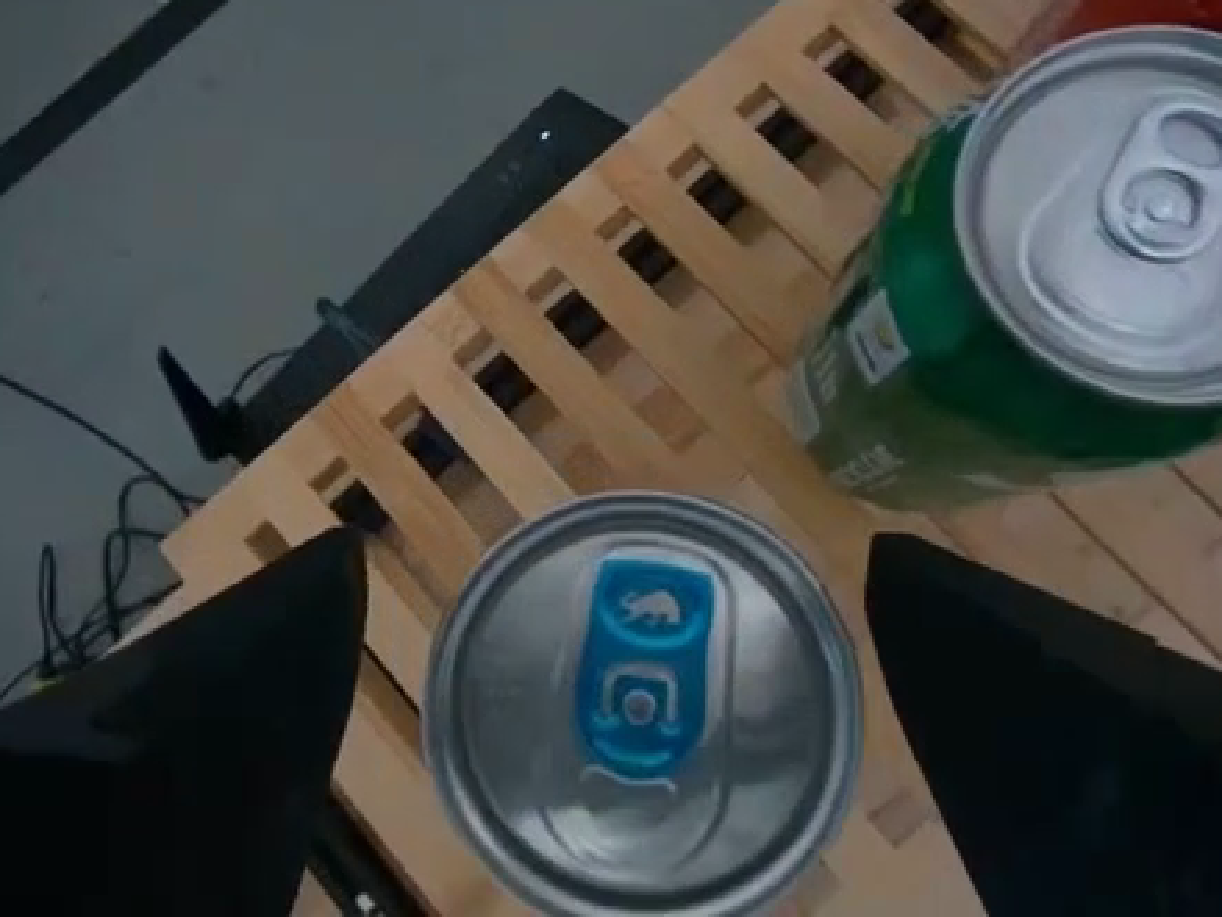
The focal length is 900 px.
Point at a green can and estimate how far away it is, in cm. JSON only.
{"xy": [1103, 279], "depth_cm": 12.1}
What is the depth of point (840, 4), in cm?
26.1
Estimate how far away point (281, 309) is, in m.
1.320
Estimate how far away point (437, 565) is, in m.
0.245
